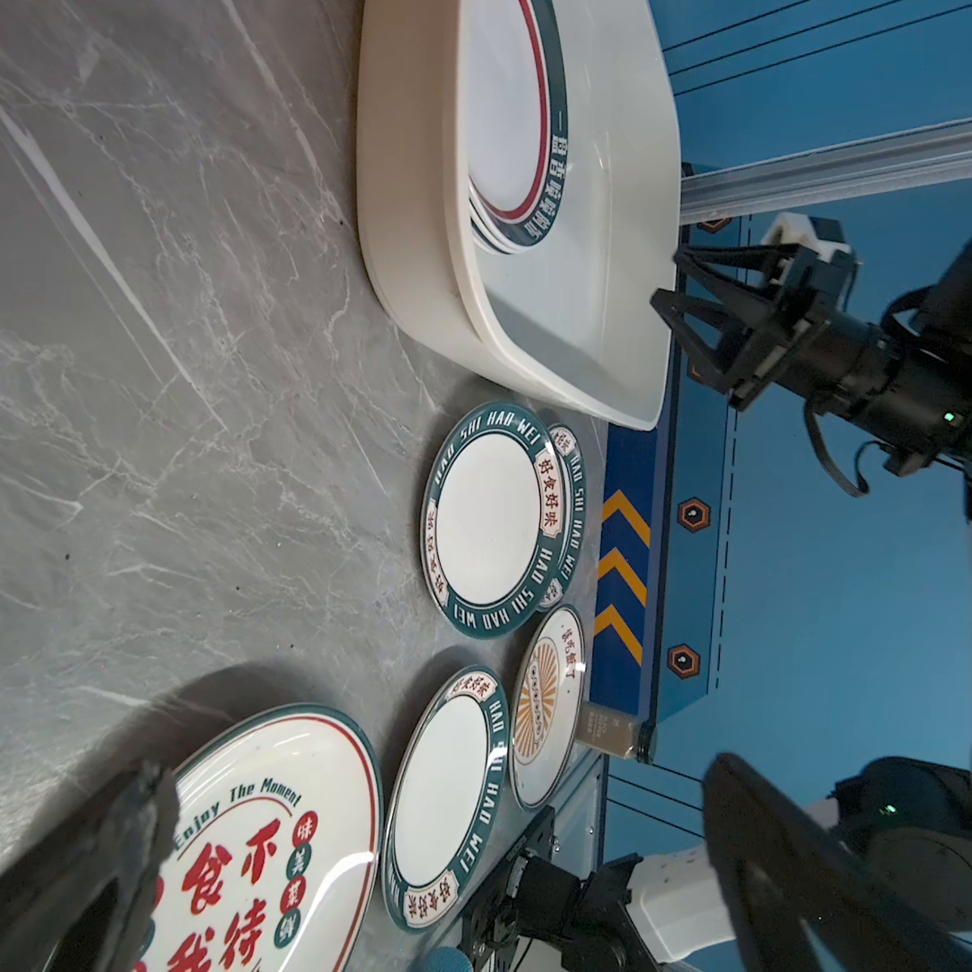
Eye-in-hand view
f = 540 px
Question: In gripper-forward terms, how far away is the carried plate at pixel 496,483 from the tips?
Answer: About 0.344 meters.

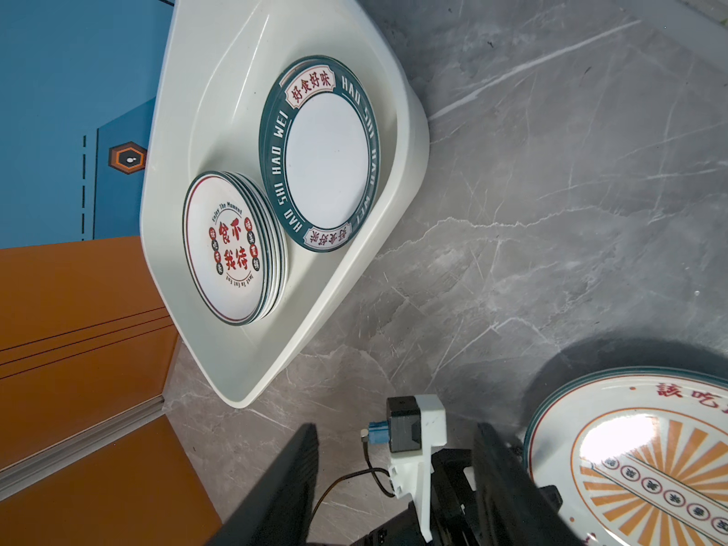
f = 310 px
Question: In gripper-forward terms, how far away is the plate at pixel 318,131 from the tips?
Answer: About 0.302 meters.

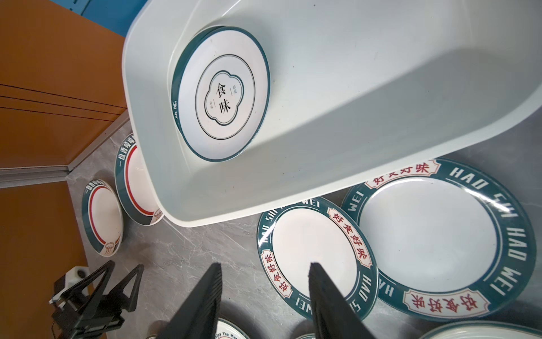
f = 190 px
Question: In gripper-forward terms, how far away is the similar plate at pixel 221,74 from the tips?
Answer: About 0.287 meters.

